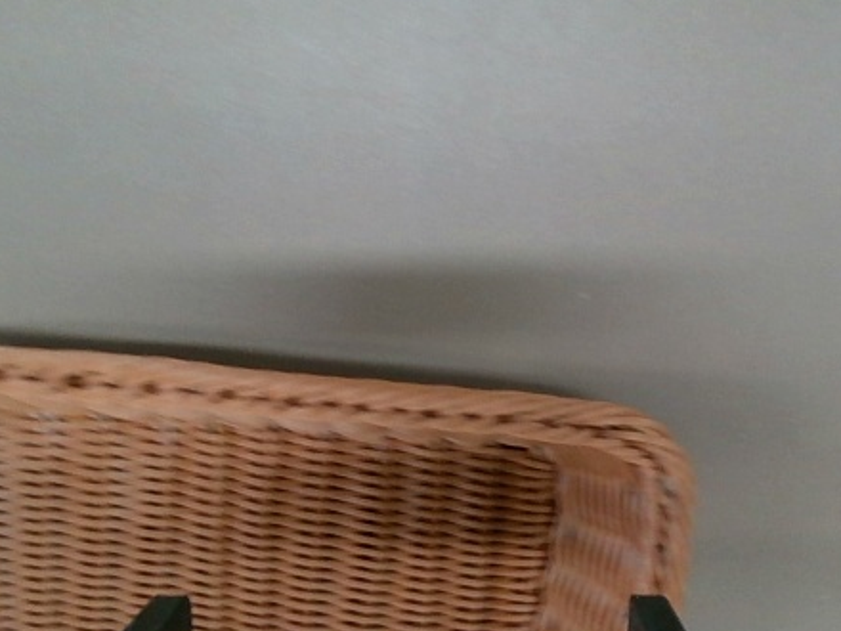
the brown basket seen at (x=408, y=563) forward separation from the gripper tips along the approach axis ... 0.137 meters
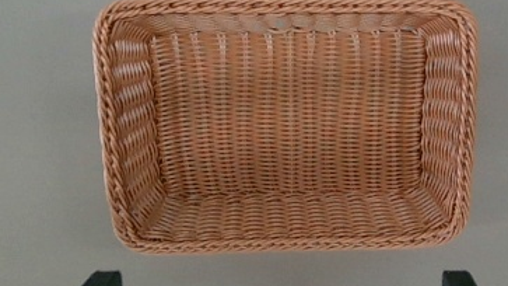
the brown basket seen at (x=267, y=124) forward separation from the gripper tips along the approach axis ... 0.389 meters
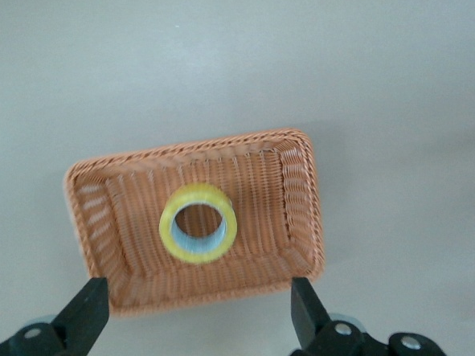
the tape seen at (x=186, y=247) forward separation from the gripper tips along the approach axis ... 0.292 meters
